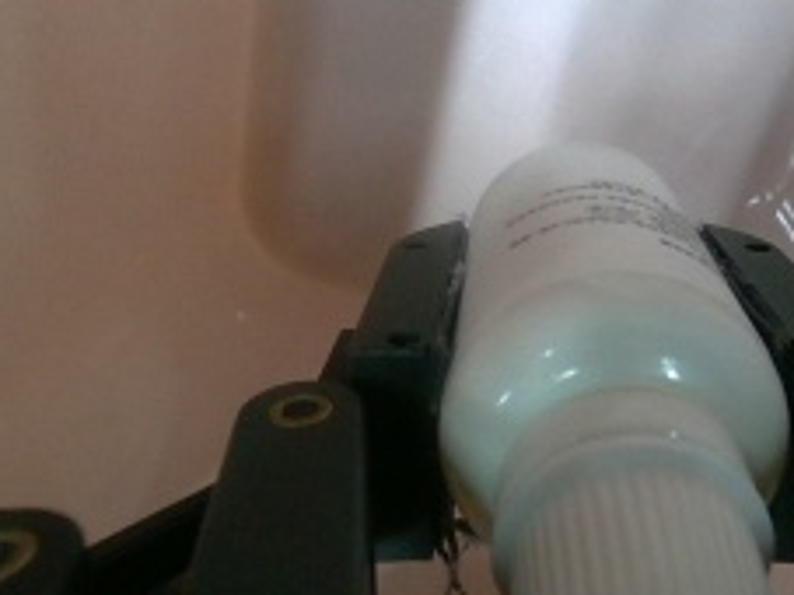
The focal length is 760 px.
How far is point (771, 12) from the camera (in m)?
0.134
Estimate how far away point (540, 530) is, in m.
0.060
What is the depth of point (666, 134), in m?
0.145
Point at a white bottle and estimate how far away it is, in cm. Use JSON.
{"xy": [613, 404], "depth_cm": 6.6}
